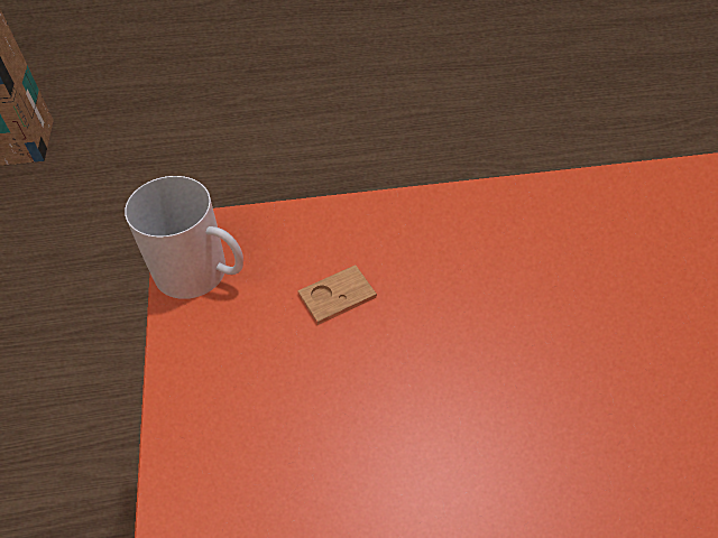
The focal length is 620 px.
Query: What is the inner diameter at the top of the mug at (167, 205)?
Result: 0.091 m
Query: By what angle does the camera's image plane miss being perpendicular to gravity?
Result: 38 deg
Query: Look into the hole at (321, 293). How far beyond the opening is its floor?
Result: 0.006 m
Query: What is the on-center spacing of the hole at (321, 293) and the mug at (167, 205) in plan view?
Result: 0.174 m
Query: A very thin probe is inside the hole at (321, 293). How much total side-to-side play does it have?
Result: 0.026 m
